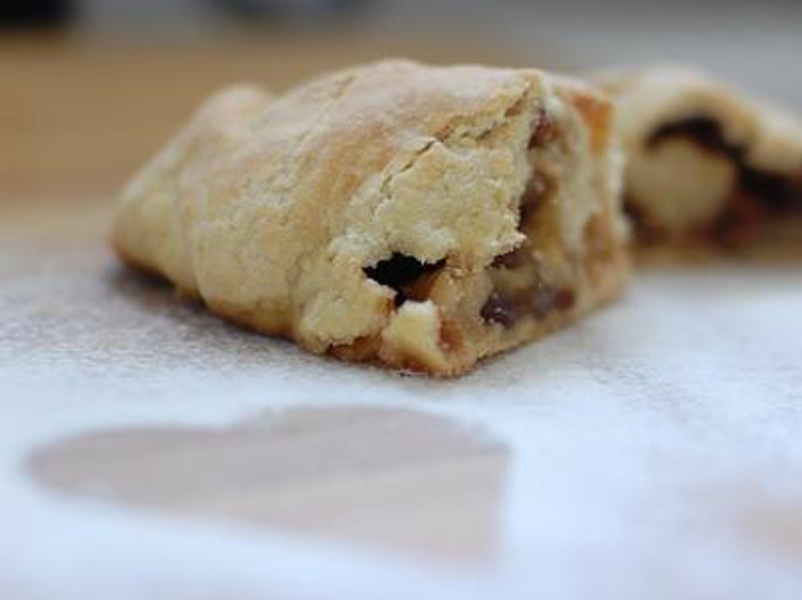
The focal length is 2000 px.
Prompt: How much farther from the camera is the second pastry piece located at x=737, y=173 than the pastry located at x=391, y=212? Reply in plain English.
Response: Depth-wise, the second pastry piece located at x=737, y=173 exceeds the pastry located at x=391, y=212 by 3.9 inches.

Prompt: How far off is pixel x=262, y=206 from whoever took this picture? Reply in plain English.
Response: The z-distance from the camera to pixel x=262, y=206 is 14.9 inches.

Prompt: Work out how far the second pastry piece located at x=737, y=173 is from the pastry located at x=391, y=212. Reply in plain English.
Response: A string stretched from the second pastry piece located at x=737, y=173 to the pastry located at x=391, y=212 would measure 5.0 inches.

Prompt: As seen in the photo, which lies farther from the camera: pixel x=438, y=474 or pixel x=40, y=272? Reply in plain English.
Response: Between pixel x=438, y=474 and pixel x=40, y=272, the one lying at greater depth is pixel x=40, y=272.

